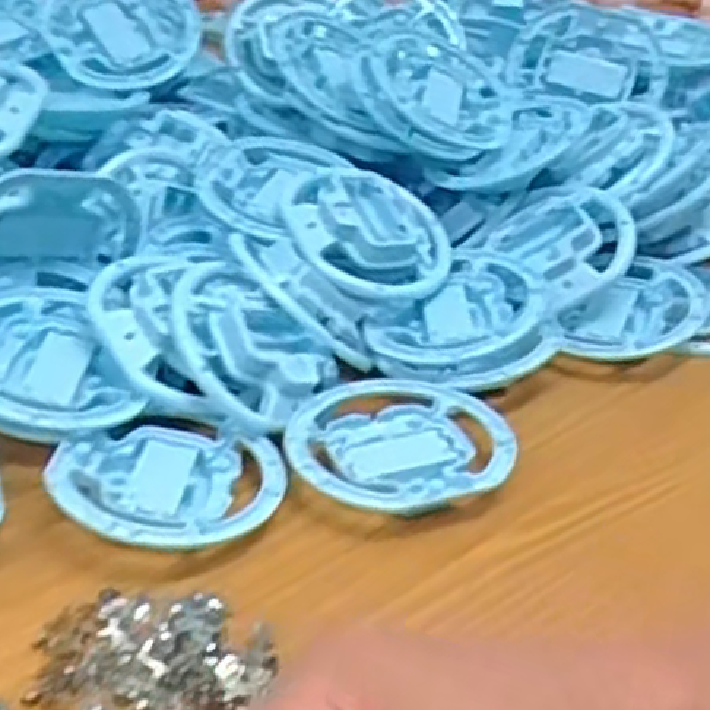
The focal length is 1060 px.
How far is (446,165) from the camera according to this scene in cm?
66.9

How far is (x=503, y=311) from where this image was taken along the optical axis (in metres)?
0.601

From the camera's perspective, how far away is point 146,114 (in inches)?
26.59

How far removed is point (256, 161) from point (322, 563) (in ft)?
0.957

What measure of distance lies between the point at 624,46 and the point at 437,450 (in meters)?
0.381

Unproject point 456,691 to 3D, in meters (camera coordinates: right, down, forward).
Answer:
(0.020, 0.067, 0.217)

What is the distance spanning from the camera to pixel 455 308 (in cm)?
61.1

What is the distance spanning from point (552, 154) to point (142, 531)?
0.364m

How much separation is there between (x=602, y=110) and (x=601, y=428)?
0.783 ft

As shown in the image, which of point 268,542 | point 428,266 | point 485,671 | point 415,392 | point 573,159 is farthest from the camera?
point 573,159

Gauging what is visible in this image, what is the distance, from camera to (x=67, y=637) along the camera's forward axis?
1.353 ft

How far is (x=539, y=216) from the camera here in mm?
650

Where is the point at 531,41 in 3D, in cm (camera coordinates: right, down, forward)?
(12.8, -22.7, 76.8)

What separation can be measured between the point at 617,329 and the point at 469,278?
91 millimetres

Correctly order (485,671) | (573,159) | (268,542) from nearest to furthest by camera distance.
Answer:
(485,671) < (268,542) < (573,159)

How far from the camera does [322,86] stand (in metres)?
0.692

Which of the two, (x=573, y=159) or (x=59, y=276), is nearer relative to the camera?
(x=59, y=276)

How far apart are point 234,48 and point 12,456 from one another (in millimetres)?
389

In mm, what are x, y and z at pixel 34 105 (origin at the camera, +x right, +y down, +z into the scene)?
(-186, -145, 604)

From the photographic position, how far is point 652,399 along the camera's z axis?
59.8 centimetres

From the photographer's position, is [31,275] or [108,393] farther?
[31,275]

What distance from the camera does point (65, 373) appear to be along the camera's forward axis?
523mm

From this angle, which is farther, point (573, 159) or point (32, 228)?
point (573, 159)
